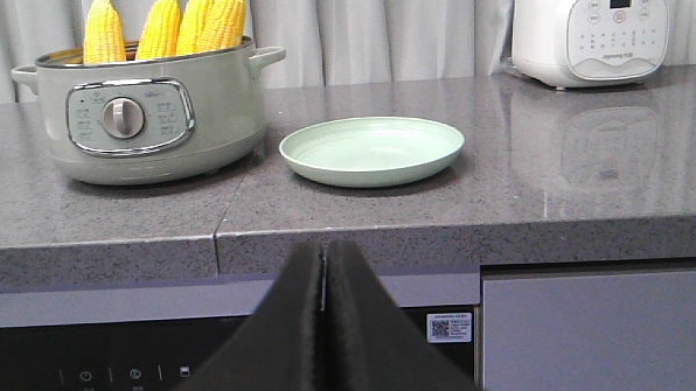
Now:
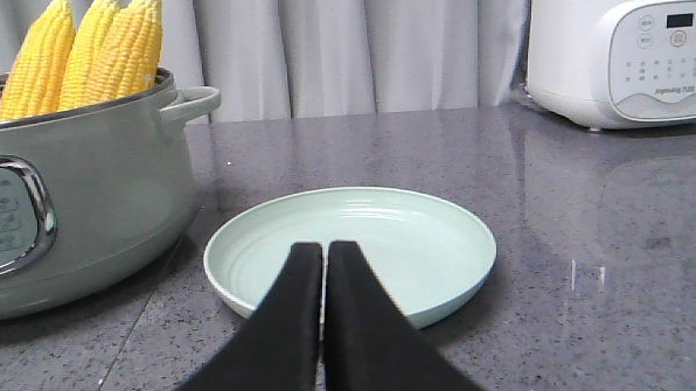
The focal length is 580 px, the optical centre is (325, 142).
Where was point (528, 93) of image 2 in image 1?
[513, 64]
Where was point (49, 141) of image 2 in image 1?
[192, 71]
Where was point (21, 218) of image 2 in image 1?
[177, 115]
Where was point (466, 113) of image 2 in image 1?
[464, 81]
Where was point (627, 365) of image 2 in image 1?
[534, 195]
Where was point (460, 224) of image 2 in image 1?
[444, 134]
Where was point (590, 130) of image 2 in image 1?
[556, 89]
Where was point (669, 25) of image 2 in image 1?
[612, 6]
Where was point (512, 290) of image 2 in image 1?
[474, 168]
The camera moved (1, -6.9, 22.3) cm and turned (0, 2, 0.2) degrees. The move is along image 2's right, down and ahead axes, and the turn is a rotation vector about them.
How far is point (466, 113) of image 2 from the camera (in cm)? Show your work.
Same point in image 1: (464, 81)
Lens distortion: small
Corrected for the turn = (464, 81) rotated by (0, -2, -0.2) degrees = (443, 81)
Parallax in y = 81 − 113 = -32 px
Pixels from centre = 81 − 142 = -61 px
Depth = (focal length × move down − pixels from centre × move ahead) ÷ parallax = (580 × (-6.9) − (-61) × 22.3) ÷ (-32) = (-4002 − (-1360.3)) ÷ (-32) = -2641.7 ÷ (-32) = 82.6 cm
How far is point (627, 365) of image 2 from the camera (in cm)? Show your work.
Same point in image 1: (534, 195)
Lens distortion: small
Corrected for the turn = (534, 195) rotated by (0, -2, -0.2) degrees = (512, 194)
Parallax in y = 194 − 365 = -171 px
Pixels from centre = 194 − 142 = 52 px
Depth = (focal length × move down − pixels from centre × move ahead) ÷ parallax = (580 × (-6.9) − 52 × 22.3) ÷ (-171) = (-4002 − 1159.6) ÷ (-171) = -5161.6 ÷ (-171) = 30.2 cm
